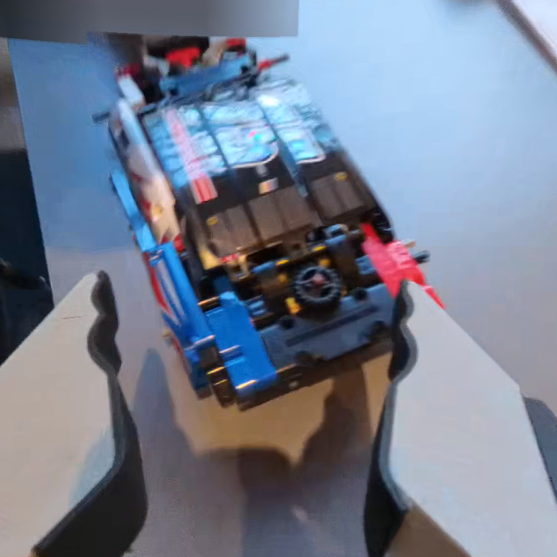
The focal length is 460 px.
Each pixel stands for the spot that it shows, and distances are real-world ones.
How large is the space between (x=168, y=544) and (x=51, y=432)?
0.14 m

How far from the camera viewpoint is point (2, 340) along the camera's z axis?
0.28 m

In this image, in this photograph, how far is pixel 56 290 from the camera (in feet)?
0.82

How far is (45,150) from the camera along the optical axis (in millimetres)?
308

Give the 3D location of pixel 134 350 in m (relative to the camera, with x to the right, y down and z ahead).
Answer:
(-0.074, 0.038, 0.231)

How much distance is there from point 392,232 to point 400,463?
0.14 m

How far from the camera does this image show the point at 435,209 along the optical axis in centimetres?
27.5

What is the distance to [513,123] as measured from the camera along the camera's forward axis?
0.31 meters

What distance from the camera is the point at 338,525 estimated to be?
18.7 cm

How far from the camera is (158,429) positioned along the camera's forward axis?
0.21m

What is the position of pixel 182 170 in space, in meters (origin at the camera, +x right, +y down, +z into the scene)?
(-0.042, -0.045, 0.204)

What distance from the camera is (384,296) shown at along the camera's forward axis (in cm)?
19.1

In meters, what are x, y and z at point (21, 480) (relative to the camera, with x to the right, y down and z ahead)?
(-0.040, 0.031, 0.067)

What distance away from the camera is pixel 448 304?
0.796 ft
